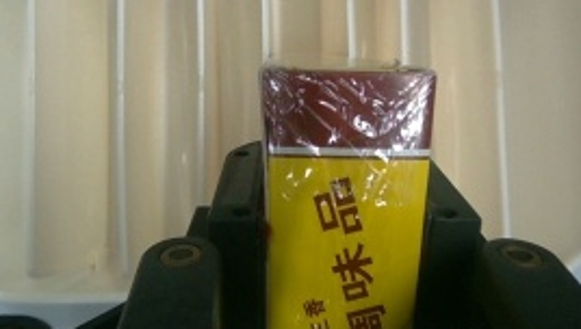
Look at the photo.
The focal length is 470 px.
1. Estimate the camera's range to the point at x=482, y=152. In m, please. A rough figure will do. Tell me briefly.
The depth of the point at x=482, y=152 is 0.21 metres.
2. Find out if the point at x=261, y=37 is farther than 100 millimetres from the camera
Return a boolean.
True
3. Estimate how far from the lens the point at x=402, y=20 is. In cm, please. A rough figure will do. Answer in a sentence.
Measured from the camera, the point at x=402, y=20 is 21 centimetres away.
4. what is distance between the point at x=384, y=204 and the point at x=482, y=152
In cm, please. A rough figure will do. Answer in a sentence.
The point at x=384, y=204 and the point at x=482, y=152 sit about 16 centimetres from each other.
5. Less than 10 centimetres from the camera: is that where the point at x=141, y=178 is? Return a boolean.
False
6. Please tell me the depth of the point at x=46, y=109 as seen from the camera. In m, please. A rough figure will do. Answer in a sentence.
Along the camera's viewing axis, the point at x=46, y=109 is 0.16 metres out.
